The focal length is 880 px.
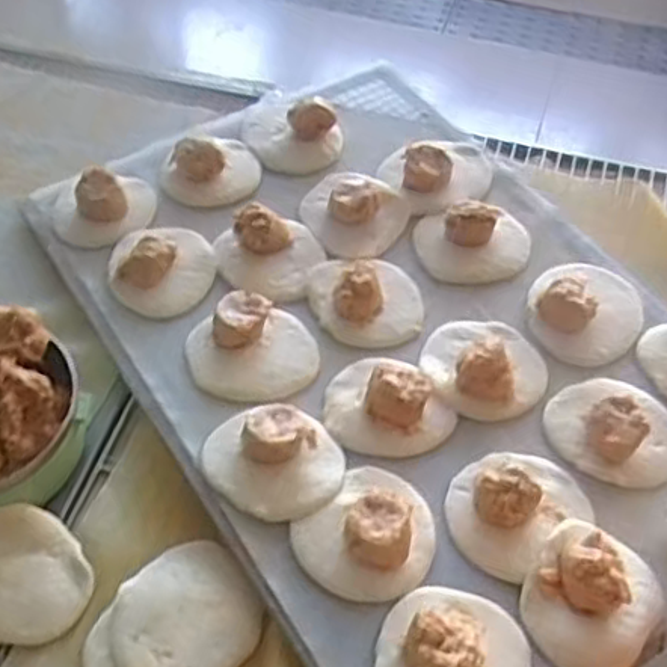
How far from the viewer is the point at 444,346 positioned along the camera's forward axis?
2.258ft

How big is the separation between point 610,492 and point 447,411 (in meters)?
0.121

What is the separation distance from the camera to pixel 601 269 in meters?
0.746

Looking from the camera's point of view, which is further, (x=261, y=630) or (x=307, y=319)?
(x=307, y=319)

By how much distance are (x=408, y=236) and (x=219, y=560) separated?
33.8 centimetres

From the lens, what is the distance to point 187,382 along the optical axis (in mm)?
650

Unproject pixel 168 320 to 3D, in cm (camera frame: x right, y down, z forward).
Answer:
(-13.1, -1.0, 69.3)

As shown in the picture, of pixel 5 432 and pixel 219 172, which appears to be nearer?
pixel 5 432

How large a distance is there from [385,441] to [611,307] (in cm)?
22.6

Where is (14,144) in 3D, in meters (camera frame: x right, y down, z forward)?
(-0.311, -0.185, 0.846)

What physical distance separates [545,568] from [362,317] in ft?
0.776

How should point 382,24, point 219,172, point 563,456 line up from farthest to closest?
point 382,24, point 219,172, point 563,456

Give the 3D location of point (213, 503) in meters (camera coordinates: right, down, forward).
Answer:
(-0.080, 0.113, 0.584)

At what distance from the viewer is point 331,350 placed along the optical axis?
68.3cm

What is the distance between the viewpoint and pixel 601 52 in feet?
7.931

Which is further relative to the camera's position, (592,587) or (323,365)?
(323,365)

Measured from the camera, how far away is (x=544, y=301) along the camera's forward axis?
2.291 feet

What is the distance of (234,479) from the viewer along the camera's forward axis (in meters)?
0.590

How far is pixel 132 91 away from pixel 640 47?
1.867 meters

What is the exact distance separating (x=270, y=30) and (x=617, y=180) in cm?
199.6

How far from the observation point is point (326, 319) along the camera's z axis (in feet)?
2.284

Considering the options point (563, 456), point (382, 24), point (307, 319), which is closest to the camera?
point (563, 456)

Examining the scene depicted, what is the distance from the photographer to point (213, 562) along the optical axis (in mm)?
575
